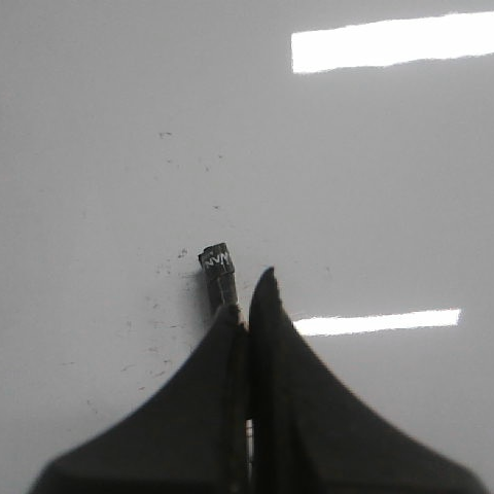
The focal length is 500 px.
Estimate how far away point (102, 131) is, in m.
0.376
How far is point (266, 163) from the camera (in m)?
0.369
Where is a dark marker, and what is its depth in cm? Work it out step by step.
Position in the image: (218, 270)
Edge pixels: (206, 280), (233, 272)
Span in pixels = sqrt((233 - 206)^2 + (280 - 272)^2) = 28 px
True span ≈ 1.8 cm
Distance from the camera = focal length * true span / span in pixels = 500 * 1.8 / 28 = 32.1 cm
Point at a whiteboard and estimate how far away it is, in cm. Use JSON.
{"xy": [78, 154], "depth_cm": 37.2}
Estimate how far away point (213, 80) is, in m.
0.385
